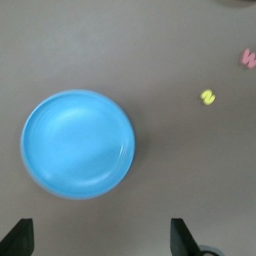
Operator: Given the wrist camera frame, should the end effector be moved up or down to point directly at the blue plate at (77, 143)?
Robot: up
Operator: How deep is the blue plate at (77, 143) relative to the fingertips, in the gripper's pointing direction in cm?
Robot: 26.7
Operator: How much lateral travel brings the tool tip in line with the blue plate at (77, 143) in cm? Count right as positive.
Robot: -6.3
